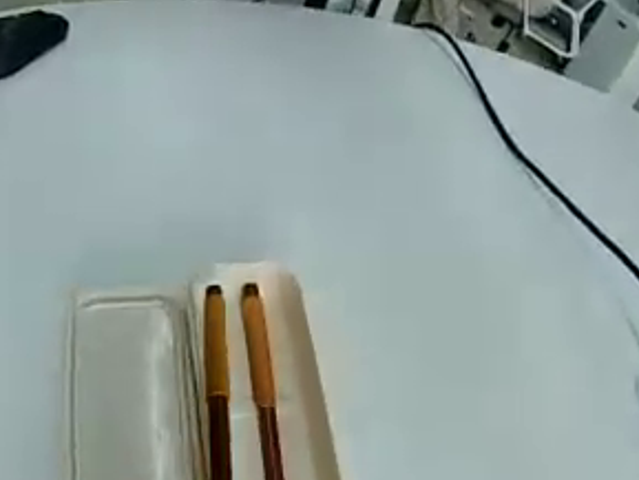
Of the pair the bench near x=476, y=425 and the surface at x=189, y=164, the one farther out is the surface at x=189, y=164.
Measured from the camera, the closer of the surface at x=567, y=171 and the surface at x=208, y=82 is the surface at x=208, y=82.
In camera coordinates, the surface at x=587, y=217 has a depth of three hundred sixty-six millimetres.
